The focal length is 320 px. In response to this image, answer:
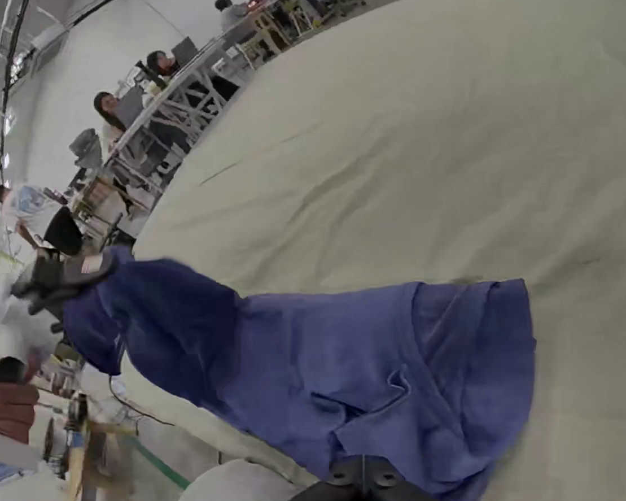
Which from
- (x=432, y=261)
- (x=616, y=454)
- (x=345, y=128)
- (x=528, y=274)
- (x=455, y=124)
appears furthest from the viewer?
(x=345, y=128)

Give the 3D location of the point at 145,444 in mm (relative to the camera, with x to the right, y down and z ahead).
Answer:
(-878, 896, 1270)

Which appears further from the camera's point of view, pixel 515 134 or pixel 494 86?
pixel 494 86

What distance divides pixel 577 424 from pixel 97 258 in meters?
0.416

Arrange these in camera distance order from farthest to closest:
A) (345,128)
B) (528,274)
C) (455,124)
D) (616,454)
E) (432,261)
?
(345,128) → (455,124) → (432,261) → (528,274) → (616,454)

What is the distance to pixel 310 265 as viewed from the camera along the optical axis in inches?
15.31

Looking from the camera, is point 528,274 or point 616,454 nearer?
point 616,454

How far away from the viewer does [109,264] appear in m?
0.260

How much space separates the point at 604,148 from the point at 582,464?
0.307 meters

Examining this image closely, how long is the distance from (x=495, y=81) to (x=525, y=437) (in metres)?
0.470

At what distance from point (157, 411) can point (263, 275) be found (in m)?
0.293

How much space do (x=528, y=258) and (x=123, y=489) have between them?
1.999m

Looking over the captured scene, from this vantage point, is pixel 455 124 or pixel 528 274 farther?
pixel 455 124

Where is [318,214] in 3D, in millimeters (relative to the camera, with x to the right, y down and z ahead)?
(6, -49, 438)

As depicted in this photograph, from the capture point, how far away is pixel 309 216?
44.7cm

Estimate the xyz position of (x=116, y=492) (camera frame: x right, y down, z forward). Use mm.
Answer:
(-1191, 1254, 1243)

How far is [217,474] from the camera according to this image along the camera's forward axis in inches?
9.51

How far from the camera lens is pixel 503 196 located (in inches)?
11.08

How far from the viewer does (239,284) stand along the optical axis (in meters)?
0.460

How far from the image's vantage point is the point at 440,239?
29.8cm

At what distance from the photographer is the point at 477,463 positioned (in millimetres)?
161

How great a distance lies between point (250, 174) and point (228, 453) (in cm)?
52.3

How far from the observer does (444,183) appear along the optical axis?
33.6 centimetres
